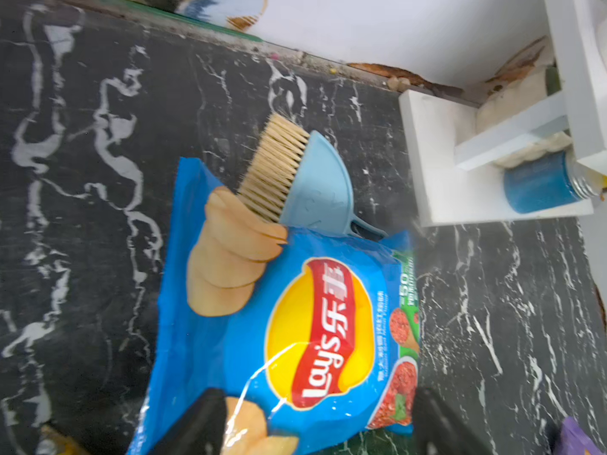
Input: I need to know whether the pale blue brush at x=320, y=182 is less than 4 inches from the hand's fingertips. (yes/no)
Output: no
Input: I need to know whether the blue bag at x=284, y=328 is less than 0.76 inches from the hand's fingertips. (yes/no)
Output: no
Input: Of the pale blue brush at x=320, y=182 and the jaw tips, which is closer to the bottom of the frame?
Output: the jaw tips
